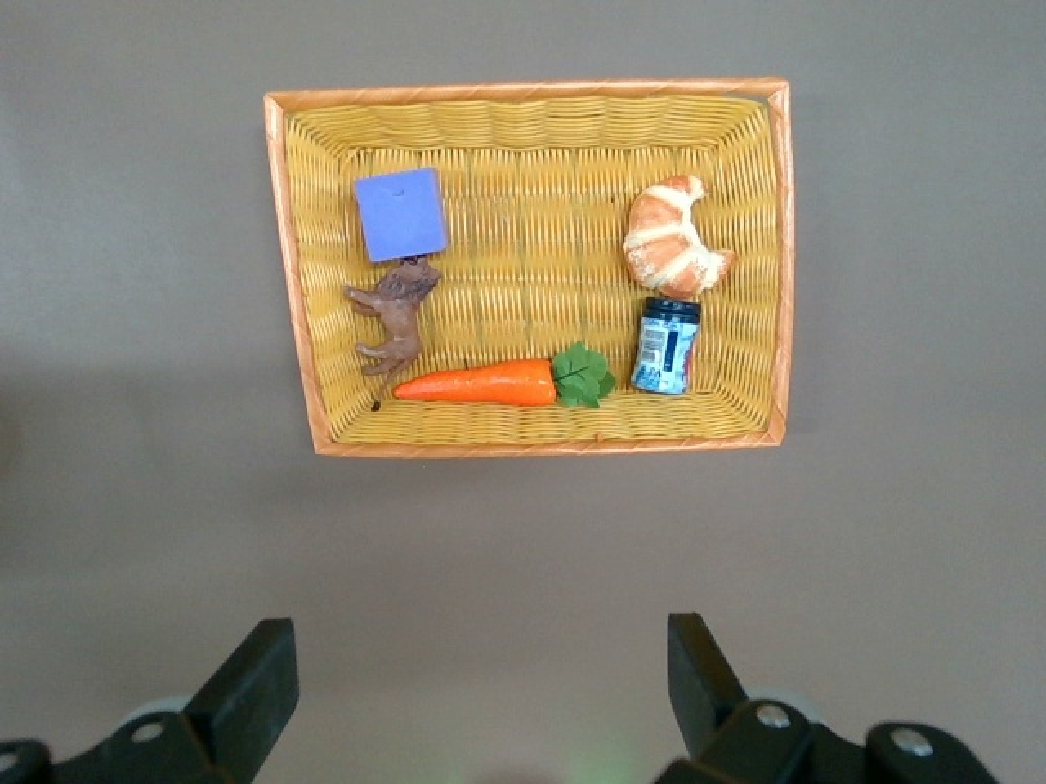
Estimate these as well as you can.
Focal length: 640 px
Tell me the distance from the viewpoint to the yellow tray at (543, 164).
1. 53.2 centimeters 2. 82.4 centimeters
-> 1. 53.2 centimeters
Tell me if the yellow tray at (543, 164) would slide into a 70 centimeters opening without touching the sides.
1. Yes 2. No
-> 1. Yes
